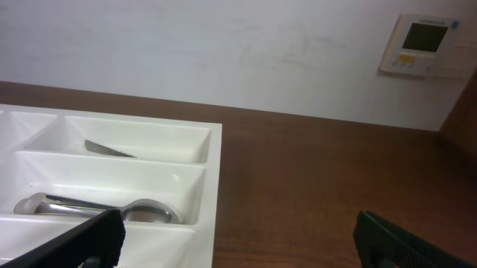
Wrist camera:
**The metal spoon located at <147, 211> within 10cm of the fingers' ends? Yes or no?**
No.

**Tell me which way, left or right, the TCP should go for the tray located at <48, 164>.**
left

